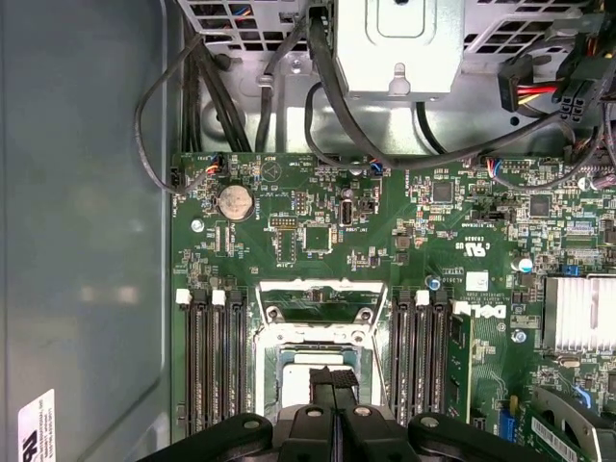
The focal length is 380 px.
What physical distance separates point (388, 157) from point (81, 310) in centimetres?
15.9

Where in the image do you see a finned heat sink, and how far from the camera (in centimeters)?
(582, 313), 21.7 centimeters

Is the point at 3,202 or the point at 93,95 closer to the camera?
the point at 3,202

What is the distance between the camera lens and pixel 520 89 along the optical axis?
186 millimetres

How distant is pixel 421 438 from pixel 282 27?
0.651ft

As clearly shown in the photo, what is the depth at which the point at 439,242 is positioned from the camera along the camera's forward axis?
22.8cm

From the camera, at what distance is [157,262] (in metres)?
0.219

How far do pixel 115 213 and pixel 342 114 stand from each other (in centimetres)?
11.1

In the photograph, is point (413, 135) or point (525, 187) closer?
point (525, 187)

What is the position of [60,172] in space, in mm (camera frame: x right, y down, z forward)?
(-87, -22, 132)

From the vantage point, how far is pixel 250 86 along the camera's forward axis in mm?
244

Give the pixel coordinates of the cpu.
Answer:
(297,380)

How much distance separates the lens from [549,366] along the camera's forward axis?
0.229 meters

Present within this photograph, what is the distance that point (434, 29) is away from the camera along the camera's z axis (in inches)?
5.65

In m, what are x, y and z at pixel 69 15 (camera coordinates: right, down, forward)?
(-0.086, -0.079, 0.135)

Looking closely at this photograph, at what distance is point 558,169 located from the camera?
0.225m

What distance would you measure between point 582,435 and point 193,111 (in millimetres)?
268

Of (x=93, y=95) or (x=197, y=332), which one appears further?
(x=197, y=332)

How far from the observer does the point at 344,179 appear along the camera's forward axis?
0.228 metres
